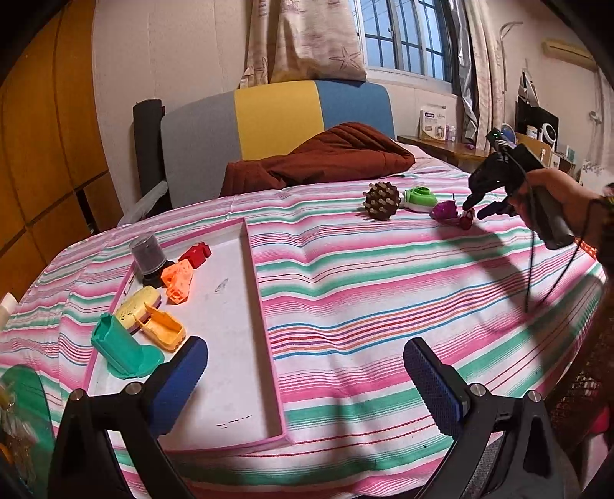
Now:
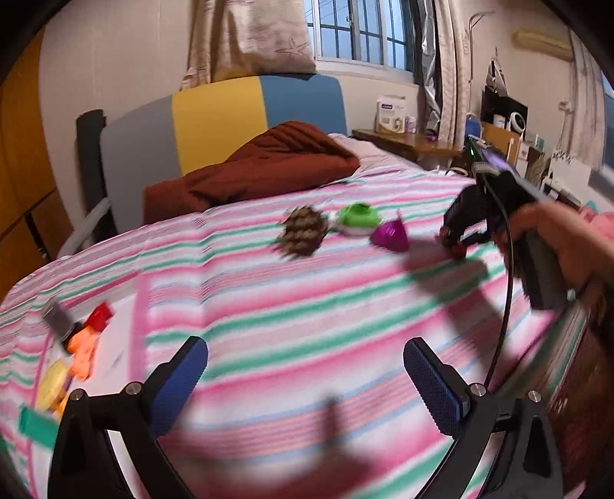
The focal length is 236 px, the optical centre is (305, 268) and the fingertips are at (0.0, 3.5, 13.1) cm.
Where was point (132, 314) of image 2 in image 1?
[238, 248]
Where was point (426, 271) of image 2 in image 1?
[475, 237]
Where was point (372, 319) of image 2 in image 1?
[440, 259]
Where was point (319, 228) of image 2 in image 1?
[396, 199]
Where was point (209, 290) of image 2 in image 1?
[308, 238]
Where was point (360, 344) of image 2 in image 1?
[436, 272]
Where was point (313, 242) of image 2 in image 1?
[390, 209]
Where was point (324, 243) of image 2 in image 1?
[396, 213]
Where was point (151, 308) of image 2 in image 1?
[254, 247]
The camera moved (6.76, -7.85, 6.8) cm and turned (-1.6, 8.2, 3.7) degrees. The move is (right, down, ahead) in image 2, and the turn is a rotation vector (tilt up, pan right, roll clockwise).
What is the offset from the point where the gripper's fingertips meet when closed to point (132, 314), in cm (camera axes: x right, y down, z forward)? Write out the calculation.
In image 1: (238, 248)
Lens distortion: too large to triangulate
Depth by eye ~ 23.0 cm
Right of the camera ~ -21.3 cm
Down from the camera ~ 5.6 cm
Offset = (right, down, depth) - fingertips = (-21.3, 5.6, 23.0) - (0.0, 3.5, 13.1) = (-21.3, 2.1, 9.9) cm
Between the fingers? no
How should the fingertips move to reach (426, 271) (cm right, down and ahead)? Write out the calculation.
In image 1: (475, 237)
Lens distortion: too large to triangulate
Depth by eye ~ 27.5 cm
Right of the camera ~ 15.6 cm
Down from the camera ~ 0.4 cm
Offset = (right, down, depth) - fingertips = (15.6, 0.4, 27.5) - (0.0, 3.5, 13.1) = (15.6, -3.1, 14.4) cm
Between the fingers? no
